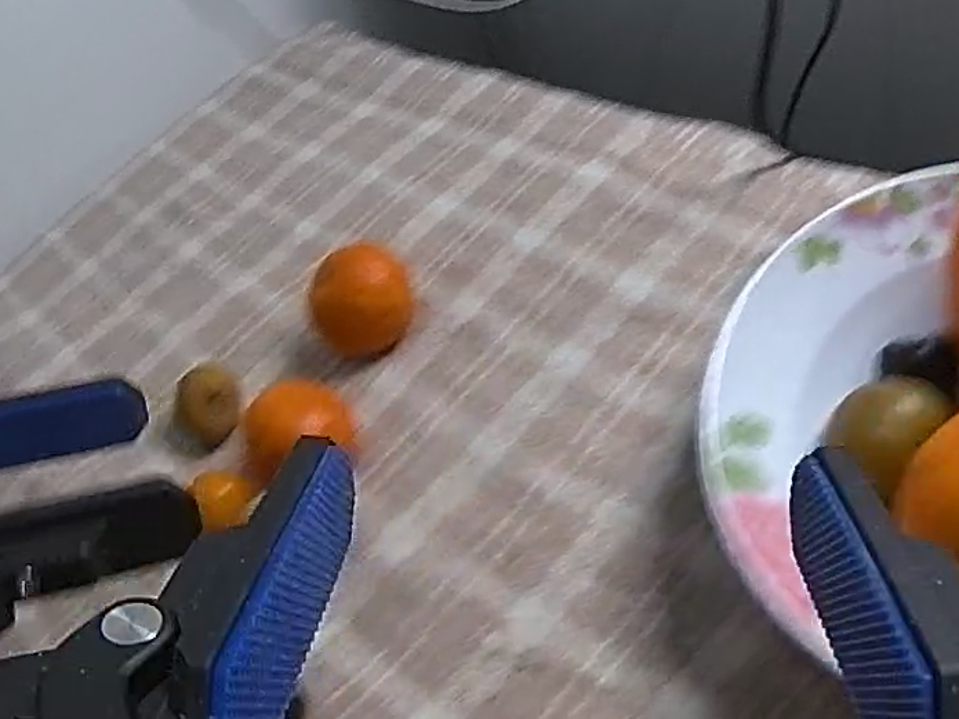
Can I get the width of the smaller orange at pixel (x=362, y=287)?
I'd estimate 3.8 centimeters.
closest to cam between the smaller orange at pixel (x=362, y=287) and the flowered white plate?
It looks like the flowered white plate is nearer.
